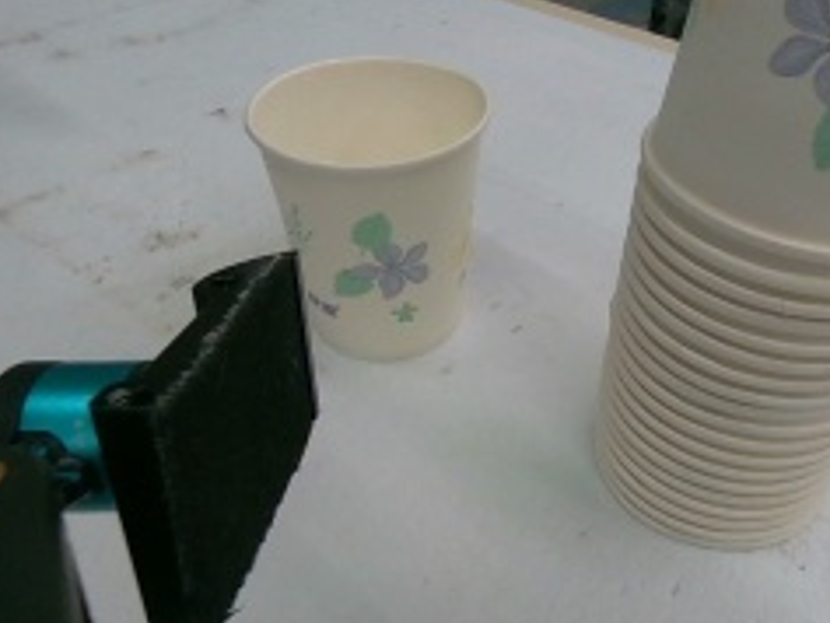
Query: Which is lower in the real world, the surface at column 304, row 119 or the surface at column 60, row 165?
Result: surface at column 60, row 165
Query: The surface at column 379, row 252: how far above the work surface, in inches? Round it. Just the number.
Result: 2
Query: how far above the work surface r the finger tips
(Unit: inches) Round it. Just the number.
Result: 4
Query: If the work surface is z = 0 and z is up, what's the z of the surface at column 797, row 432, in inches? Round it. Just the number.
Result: 2
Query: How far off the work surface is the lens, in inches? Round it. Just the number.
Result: 7
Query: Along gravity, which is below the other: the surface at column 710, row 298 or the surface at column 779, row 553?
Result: surface at column 779, row 553
